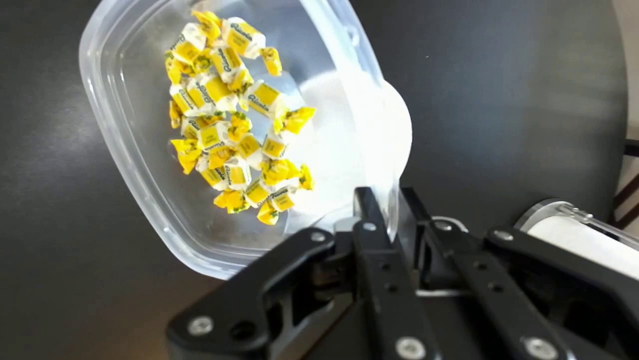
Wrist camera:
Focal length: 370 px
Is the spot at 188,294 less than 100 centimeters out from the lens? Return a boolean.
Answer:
true
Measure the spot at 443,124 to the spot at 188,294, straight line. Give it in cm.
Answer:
Straight line: 39.4 centimeters.
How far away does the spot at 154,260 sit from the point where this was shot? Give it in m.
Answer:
0.421 meters, roughly.
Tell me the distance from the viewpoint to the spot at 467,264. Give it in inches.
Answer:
Close to 3.9 inches.
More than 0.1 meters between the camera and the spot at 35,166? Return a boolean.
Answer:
true
